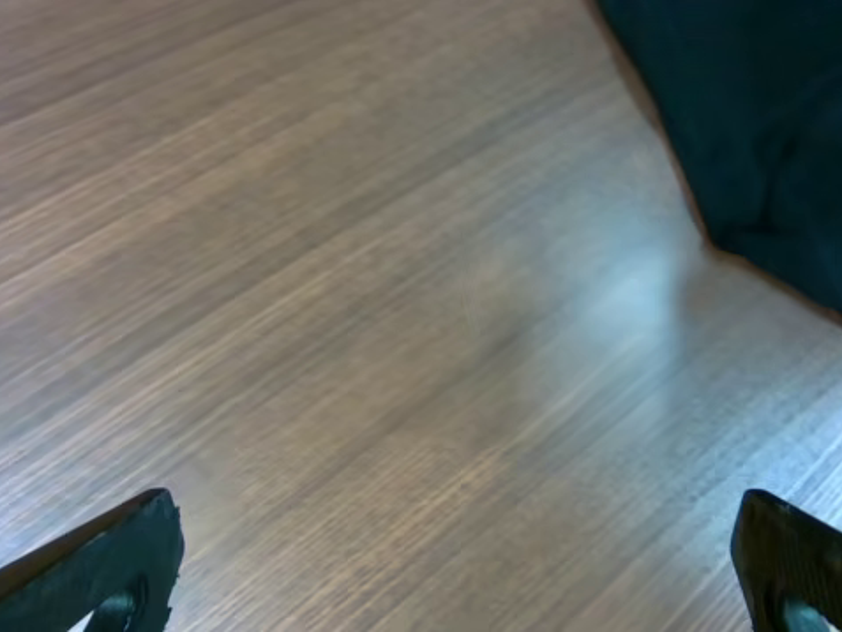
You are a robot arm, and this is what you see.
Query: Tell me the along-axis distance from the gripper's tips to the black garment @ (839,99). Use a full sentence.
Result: Moving straight along its axis, the tool tip reaches the level of the black garment after 33.9 cm.
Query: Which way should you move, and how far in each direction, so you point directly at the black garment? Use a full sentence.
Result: In the wrist camera view, aligning the jaws with the black garment takes a move of 25.5 cm to the right and 3.5 cm up.
